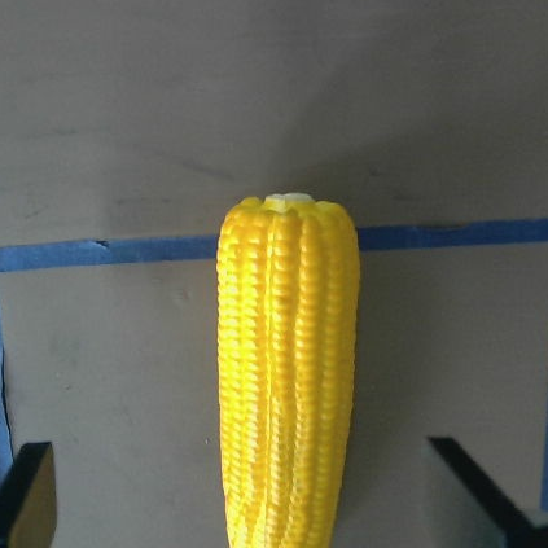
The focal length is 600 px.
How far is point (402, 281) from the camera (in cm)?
24.5
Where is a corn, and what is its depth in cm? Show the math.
Pixel: (288, 250)
Endpoints: (219, 371), (353, 371)
Size in the image = 353 - 219 = 134 px
Physical size: about 4.7 cm
Distance from the camera = focal length * physical size / size in the image = 600 * 4.7 / 134 = 21.0 cm
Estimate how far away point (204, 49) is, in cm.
22.6
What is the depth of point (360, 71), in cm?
22.7
